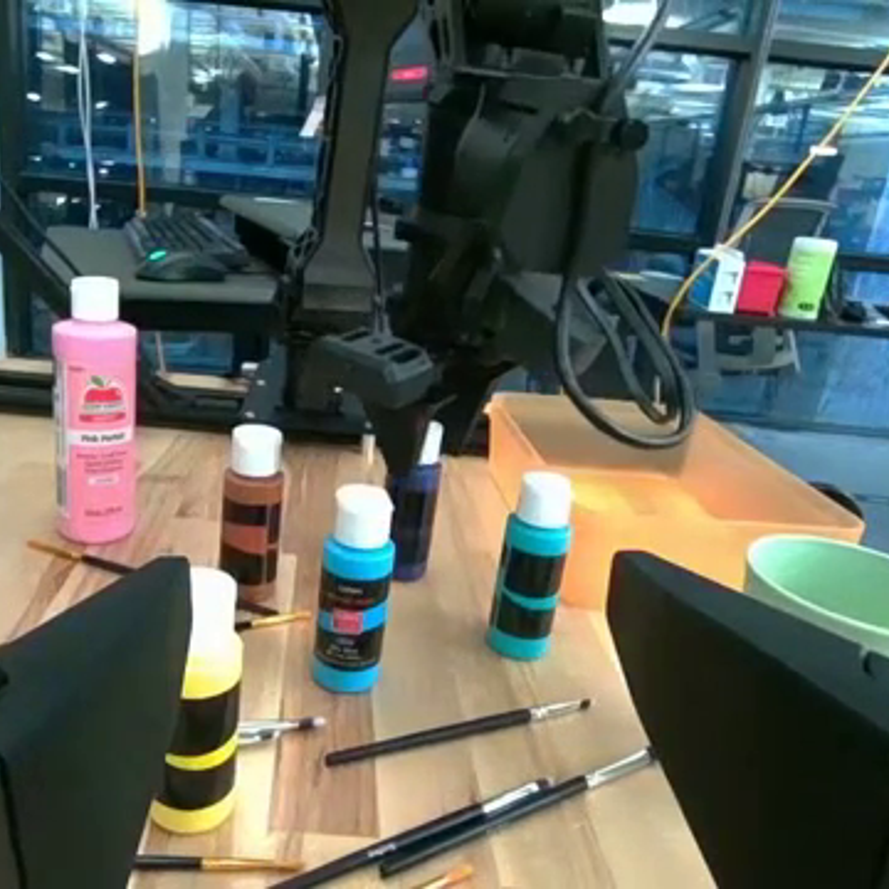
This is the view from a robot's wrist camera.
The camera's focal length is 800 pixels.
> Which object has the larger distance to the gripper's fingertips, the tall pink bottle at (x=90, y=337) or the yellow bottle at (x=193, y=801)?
The tall pink bottle
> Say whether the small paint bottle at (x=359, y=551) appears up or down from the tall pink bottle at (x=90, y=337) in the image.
Down
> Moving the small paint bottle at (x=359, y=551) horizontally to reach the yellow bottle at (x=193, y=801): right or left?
Left
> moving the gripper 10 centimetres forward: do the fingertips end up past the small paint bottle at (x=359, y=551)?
Nope
